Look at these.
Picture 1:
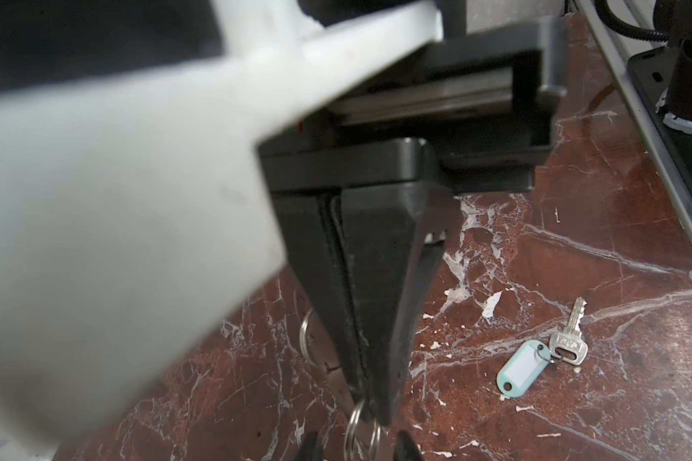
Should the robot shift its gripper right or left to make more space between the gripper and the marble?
Left.
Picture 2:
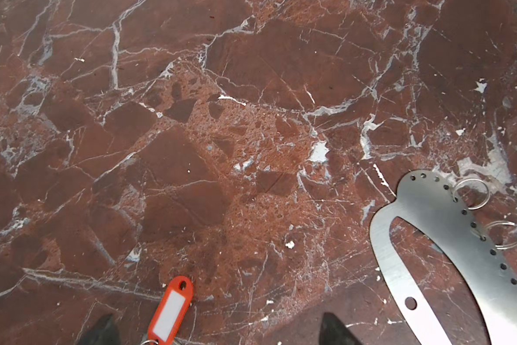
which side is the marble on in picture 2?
Left.
